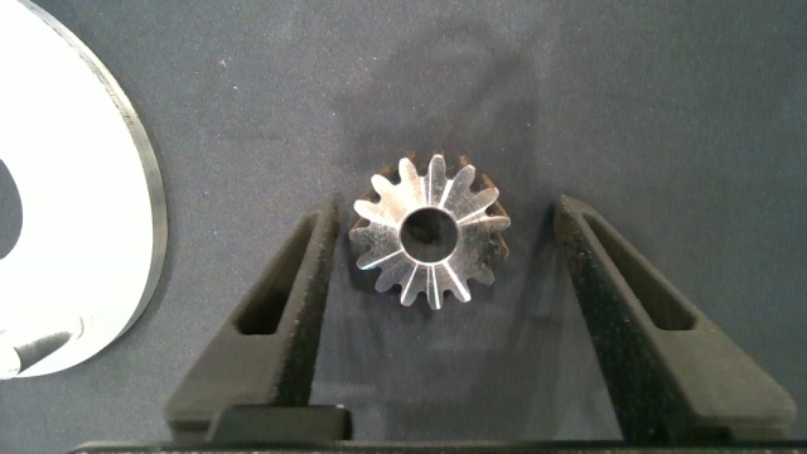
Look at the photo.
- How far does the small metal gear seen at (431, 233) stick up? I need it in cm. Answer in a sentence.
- It stands 2.3 centimetres high.
